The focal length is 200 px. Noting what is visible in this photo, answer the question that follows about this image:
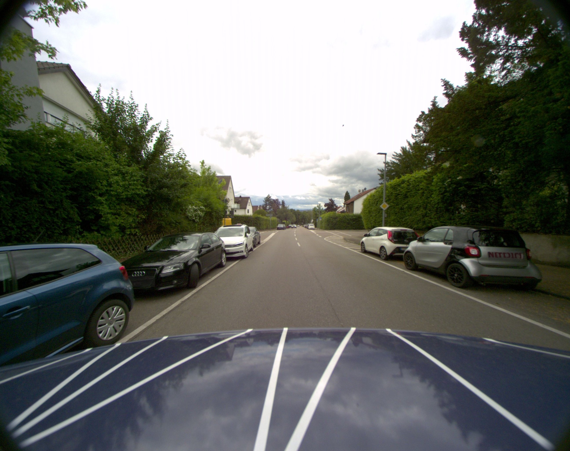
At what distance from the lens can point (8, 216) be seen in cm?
444

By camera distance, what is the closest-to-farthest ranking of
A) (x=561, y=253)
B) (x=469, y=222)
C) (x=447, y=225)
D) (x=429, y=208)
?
(x=561, y=253), (x=469, y=222), (x=447, y=225), (x=429, y=208)

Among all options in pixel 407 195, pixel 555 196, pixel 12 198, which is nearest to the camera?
pixel 12 198

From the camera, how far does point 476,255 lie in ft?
15.3

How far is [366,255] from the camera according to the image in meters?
10.6

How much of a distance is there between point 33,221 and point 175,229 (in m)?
6.26

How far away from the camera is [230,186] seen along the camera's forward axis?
152 feet

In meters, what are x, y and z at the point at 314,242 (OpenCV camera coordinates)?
(2.65, 1.35, 19.00)

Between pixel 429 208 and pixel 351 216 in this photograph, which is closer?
pixel 429 208

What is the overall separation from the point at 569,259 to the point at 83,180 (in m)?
14.7

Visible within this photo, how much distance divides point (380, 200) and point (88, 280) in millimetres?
18497

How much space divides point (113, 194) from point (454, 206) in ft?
48.0

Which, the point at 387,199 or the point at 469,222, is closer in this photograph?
the point at 469,222

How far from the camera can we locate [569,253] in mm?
6195

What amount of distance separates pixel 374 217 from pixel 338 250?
8.33m

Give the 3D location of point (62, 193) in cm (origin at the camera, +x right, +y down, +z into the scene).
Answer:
(-603, -92, 540)

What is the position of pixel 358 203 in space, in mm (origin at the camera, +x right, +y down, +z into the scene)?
(18031, -6021, 49531)

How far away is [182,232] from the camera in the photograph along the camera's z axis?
11480mm

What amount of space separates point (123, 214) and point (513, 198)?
14.9 metres

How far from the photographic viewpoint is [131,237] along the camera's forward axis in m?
8.02

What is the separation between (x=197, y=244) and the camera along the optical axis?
660 cm

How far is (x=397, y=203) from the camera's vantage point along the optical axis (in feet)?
48.6

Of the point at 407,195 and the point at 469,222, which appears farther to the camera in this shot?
the point at 407,195
